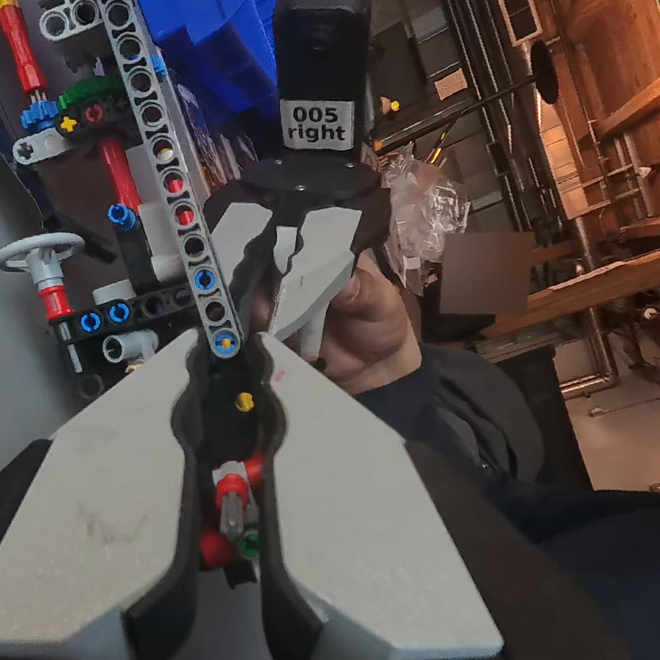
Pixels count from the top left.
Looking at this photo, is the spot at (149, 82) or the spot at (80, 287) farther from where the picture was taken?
spot at (80, 287)

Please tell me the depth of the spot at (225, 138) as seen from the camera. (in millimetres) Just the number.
463

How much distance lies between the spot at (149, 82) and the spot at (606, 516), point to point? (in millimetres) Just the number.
372

